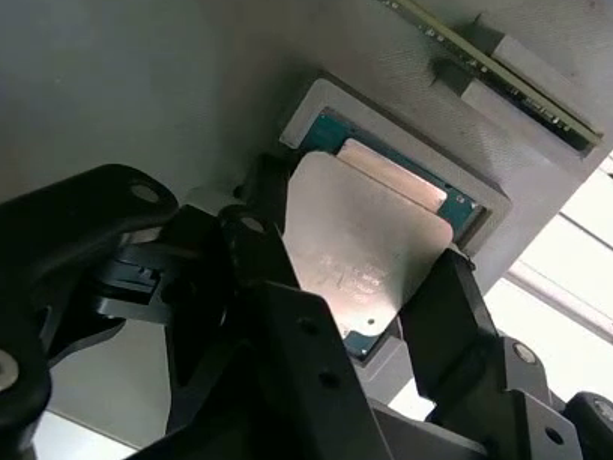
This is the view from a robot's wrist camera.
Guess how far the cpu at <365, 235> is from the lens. Depth: 0.143 meters.
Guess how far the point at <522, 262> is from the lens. Depth: 0.172 meters.
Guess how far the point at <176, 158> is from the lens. Depth: 0.154 meters.
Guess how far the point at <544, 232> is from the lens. Depth: 0.168 meters.
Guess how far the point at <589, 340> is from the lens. Depth: 0.183 meters.
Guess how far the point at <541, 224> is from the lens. Depth: 0.160 meters.
